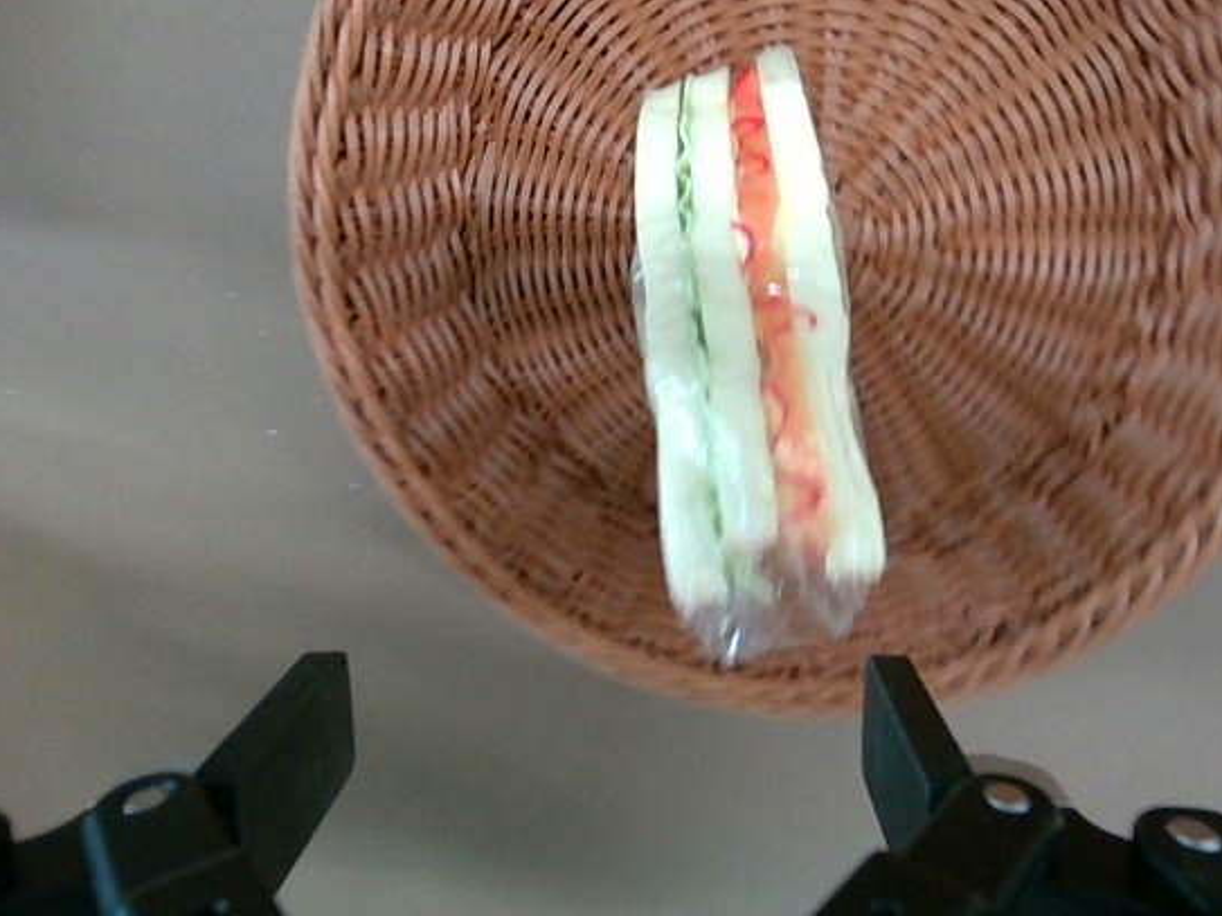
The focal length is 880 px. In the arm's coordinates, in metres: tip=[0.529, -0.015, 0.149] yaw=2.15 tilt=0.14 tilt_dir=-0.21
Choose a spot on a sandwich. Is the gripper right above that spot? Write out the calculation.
Sandwich: at (755, 354)
Where the gripper would land: (683, 426)
Error right in the image ~ 0.025 m
Error up in the image ~ 0.047 m
Image right, in the arm's axes = (cos(yaw), sin(yaw)) = (cos(2.15), sin(2.15)) = (-0.547, 0.837)
Image up, in the arm's axes = (-sin(yaw), cos(yaw)) = (-0.837, -0.547)
Move = error right * image right + error up * image up = 0.025 * (-0.547, 0.837) + 0.047 * (-0.837, -0.547) = (-0.053, -0.005) m
Target = tip + move = (0.529, -0.015) + (-0.053, -0.005) = (0.476, -0.020) m
Distance to move = sqrt((-0.053)**2 + (-0.005)**2) = 0.053 m
Lined up (within 0.02 m)? 0.053 >= 0.02, so no
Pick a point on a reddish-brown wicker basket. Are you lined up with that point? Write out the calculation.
Reddish-brown wicker basket: at (428, 421)
Where the gripper would land: (683, 426)
Error right in the image ~ -0.077 m
Error up in the image ~ 0.011 m
Image right, in the arm's axes = (cos(yaw), sin(yaw)) = (cos(2.15), sin(2.15)) = (-0.547, 0.837)
Image up, in the arm's axes = (-sin(yaw), cos(yaw)) = (-0.837, -0.547)
Move = error right * image right + error up * image up = -0.077 * (-0.547, 0.837) + 0.011 * (-0.837, -0.547) = (0.033, -0.070) m
Target = tip + move = (0.529, -0.015) + (0.033, -0.070) = (0.562, -0.085) m
Distance to move = sqrt(0.033**2 + (-0.070)**2) = 0.077 m
Lined up (within 0.02 m)? 0.077 >= 0.02, so no
